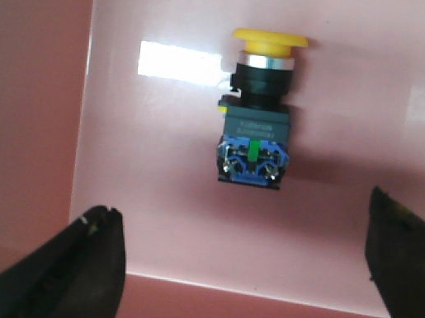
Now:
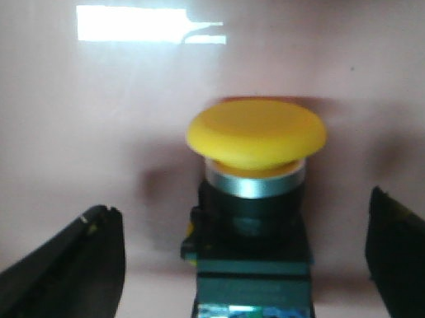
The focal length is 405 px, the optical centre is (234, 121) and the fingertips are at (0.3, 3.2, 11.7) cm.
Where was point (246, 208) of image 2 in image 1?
[259, 75]
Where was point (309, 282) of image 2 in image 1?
[288, 126]
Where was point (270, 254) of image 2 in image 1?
[268, 108]
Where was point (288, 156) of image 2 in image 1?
[286, 42]
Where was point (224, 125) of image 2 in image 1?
[252, 27]
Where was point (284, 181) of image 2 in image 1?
[281, 63]
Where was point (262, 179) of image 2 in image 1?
[270, 58]
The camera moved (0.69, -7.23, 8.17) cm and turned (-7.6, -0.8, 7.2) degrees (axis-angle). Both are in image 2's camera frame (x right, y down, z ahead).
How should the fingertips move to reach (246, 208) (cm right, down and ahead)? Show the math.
Match in image 1: (259, 75)
Lens distortion: small
Without the rotation = (259, 75) rotated by (7.6, 0.8, -7.2) degrees = (256, 16)
Disparity in y = 16 − 208 = -192 px
Pixels from centre = 16 − 121 = -105 px
Depth = (focal length × move down − pixels from centre × move ahead) ÷ disparity = (405 × (-7.23) − (-105) × 8.17) ÷ (-192) = (-2928.15 − (-857.85)) ÷ (-192) = -2070.3 ÷ (-192) = 10.8 cm
Right of the camera = (x − centre x) × depth ÷ focal length = (246 − 234) × 10.8 ÷ 405 = 0.3 cm
Down from the camera = (y − centre y) × depth ÷ focal length = (208 − 121) × 10.8 ÷ 405 = 2.3 cm
From the fingertips = (right, down, depth) − fingertips = (0.3, 2.3, 10.8) − (0.3, 3.2, 11.7) = (0.0, -0.9, -0.9) cm
If I closed now, would that point be between the fingertips? maybe
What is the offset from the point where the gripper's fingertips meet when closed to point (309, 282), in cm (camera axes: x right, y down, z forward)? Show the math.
Match in image 1: (288, 126)
Lens distortion: small
Without the rotation = (288, 126) rotated by (7.6, 0.8, -7.2) degrees = (291, 65)
Disparity in y = 65 − 282 = -217 px
Pixels from centre = 65 − 121 = -56 px
Depth = (focal length × move down − pixels from centre × move ahead) ÷ disparity = (405 × (-7.23) − (-56) × 8.17) ÷ (-217) = (-2928.15 − (-457.52)) ÷ (-217) = -2470.63 ÷ (-217) = 11.4 cm
Right of the camera = (x − centre x) × depth ÷ focal length = (309 − 234) × 11.4 ÷ 405 = 2.1 cm
Down from the camera = (y − centre y) × depth ÷ focal length = (282 − 121) × 11.4 ÷ 405 = 4.5 cm
From the fingertips = (right, down, depth) − fingertips = (2.1, 4.5, 11.4) − (0.3, 3.2, 11.7) = (1.8, 1.3, -0.3) cm
If I closed now, would that point be between the fingertips? maybe
